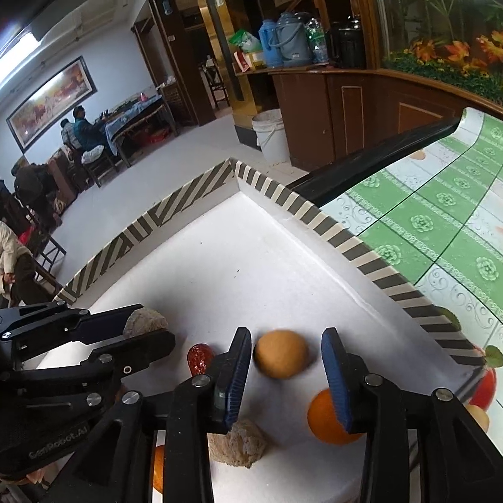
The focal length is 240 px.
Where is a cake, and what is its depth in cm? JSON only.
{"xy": [143, 321], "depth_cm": 12.3}
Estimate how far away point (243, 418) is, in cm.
11.2
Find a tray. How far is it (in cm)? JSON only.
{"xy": [288, 201], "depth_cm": 15.1}
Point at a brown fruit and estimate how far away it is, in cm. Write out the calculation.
Position in the image: (281, 358)
Edges: (275, 329), (289, 379)
Apparent size = √((289 - 275)² + (379 - 329)²) = 52 px
Real size ≈ 2.6 cm
Depth = focal length · real size / apparent size = 240 · 2.6 / 52 = 12.0 cm
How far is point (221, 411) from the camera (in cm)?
6.8
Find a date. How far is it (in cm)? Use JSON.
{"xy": [199, 358], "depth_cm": 11.9}
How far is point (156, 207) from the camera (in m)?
0.160
